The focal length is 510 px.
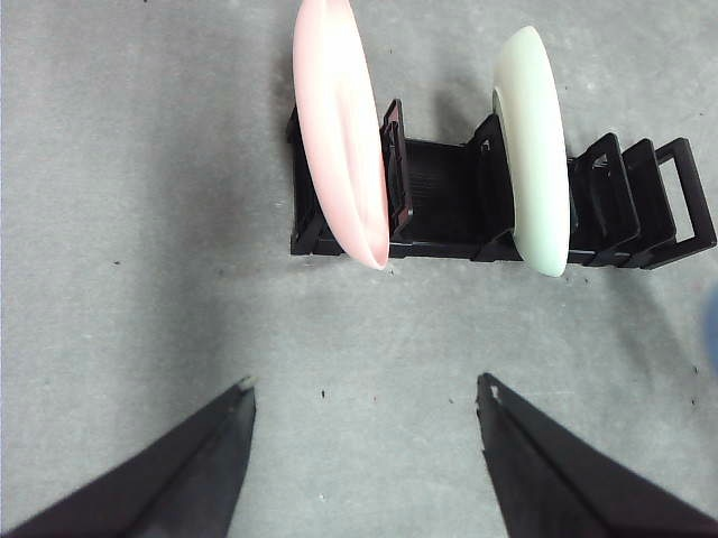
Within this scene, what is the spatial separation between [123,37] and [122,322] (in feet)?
0.800

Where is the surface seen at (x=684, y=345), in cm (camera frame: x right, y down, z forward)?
(32.7, 7.9, 52.9)

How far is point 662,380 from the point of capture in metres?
0.504

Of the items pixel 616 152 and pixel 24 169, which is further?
pixel 616 152

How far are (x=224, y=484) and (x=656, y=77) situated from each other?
74.7 centimetres

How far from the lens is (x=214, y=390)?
14.36 inches

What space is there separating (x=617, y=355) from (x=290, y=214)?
0.340 m

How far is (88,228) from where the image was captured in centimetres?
37.1

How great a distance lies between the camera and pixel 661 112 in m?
0.641

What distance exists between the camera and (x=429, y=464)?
399mm

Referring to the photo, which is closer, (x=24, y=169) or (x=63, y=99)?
(x=24, y=169)

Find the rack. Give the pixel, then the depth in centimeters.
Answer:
[448, 206], 47.3 centimeters

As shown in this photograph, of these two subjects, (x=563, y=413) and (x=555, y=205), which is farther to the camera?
(x=563, y=413)

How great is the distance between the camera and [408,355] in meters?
0.422

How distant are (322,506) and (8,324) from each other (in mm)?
245

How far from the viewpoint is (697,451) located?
1.610 feet

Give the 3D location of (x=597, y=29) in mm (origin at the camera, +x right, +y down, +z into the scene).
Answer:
(292, -306, 651)

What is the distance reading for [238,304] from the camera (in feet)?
1.279
